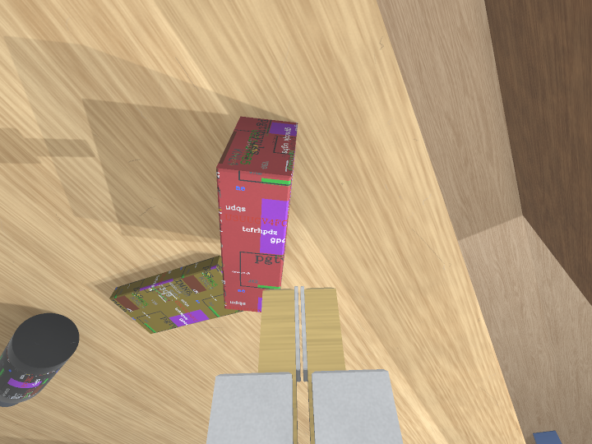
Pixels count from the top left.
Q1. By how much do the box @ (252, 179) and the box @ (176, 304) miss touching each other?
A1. 1.9cm

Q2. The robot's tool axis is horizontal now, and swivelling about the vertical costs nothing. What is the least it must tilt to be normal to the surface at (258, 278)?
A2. 90°

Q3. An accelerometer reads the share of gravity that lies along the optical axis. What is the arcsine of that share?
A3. 51°

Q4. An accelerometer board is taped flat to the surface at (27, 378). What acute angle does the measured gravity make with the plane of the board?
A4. 78°

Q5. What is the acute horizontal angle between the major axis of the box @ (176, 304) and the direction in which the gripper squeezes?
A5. 23°

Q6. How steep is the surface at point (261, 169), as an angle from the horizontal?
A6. 88°

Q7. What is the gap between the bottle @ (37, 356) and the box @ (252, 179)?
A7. 18.0cm

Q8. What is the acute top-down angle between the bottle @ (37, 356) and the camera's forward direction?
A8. 37°

